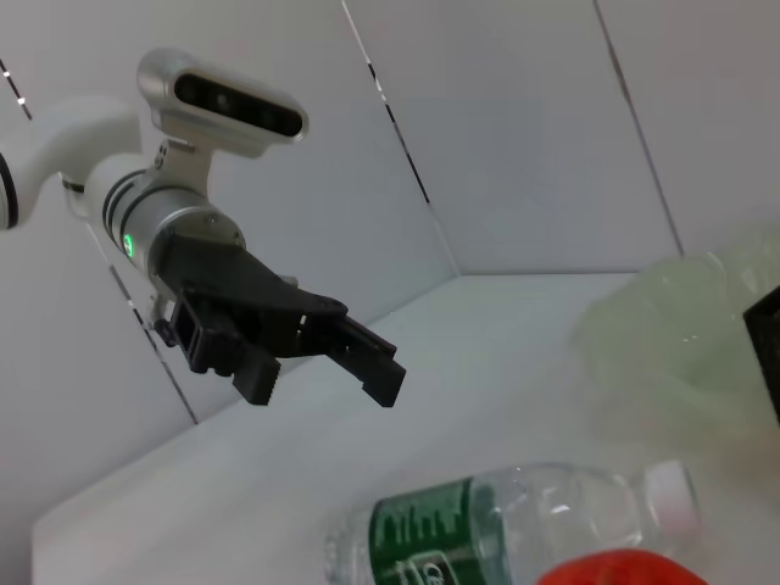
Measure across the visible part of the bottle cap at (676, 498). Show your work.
True size ~ 1.9 cm
Edges: (649, 505), (694, 494)
Size in pixels = sqrt((694 - 649)**2 + (505 - 494)**2) = 46 px
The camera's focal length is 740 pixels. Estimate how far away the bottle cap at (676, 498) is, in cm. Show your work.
Distance = focal length * true size / size in pixels = 740 * 1.9 / 46 = 30.6 cm
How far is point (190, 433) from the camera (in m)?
0.872
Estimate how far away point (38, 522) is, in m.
0.803
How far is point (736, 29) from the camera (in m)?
0.543
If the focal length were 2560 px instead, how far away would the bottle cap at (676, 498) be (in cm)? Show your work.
Distance = focal length * true size / size in pixels = 2560 * 1.9 / 46 = 105.7 cm
